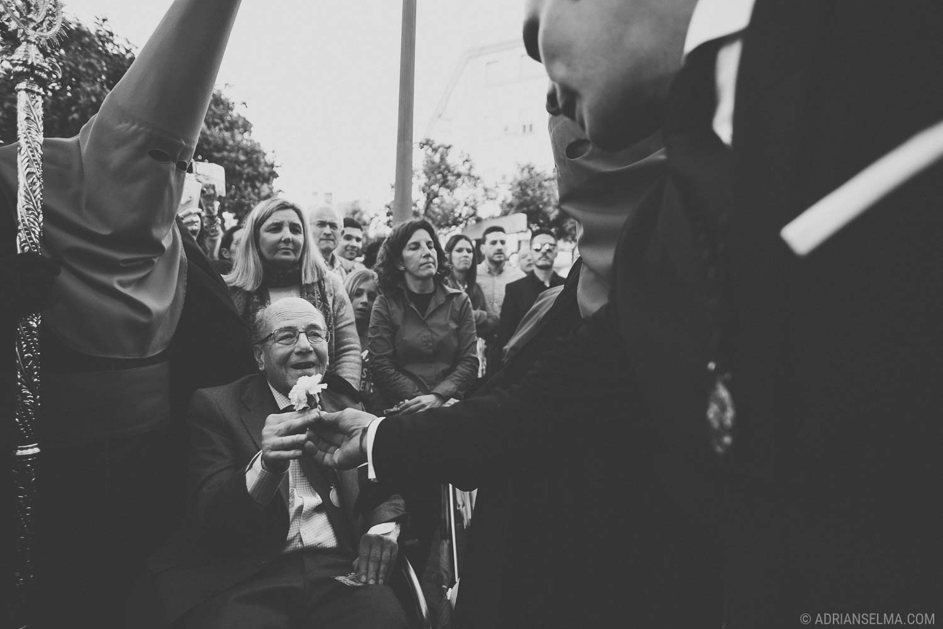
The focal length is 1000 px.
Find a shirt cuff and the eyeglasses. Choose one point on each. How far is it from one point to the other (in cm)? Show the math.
Shirt cuff: at (371, 447), depth ≈ 136.6 cm
Eyeglasses: at (293, 336), depth ≈ 200.7 cm
Difference across the image ≈ 25.8 cm
Depth difference = 200.7 - 136.6 = 64.1 cm
Total distance = √(difference across the image² + depth difference²) = √(25.8² + 64.1²) = 69.1 cm
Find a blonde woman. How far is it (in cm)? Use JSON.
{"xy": [293, 277], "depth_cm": 254.3}
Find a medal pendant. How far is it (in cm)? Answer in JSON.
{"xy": [720, 415], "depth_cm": 96.9}
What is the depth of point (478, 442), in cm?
130.1
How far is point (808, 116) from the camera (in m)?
0.926
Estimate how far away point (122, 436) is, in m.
1.715
